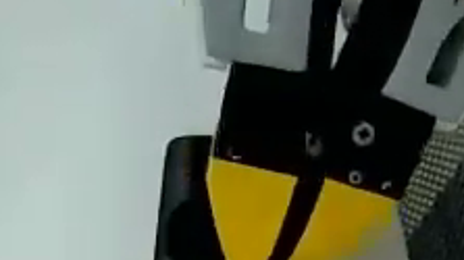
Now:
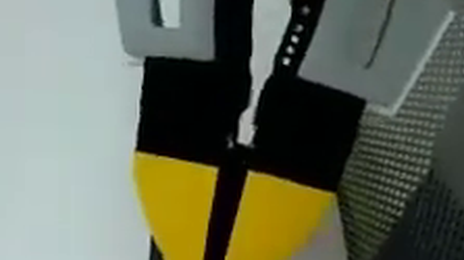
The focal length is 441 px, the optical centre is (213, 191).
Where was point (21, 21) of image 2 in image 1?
[61, 7]
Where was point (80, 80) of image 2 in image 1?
[126, 69]
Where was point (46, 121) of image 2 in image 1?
[93, 110]
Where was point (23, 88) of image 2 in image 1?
[67, 74]
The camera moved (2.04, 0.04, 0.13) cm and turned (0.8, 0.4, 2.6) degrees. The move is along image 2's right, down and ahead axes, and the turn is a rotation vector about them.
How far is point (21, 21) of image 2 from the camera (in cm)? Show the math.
In image 1: (61, 7)
Lens distortion: too large to triangulate
Estimated depth ~ 25.8 cm
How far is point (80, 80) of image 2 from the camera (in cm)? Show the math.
In image 1: (126, 69)
Lens distortion: too large to triangulate
Estimated depth ~ 21.9 cm
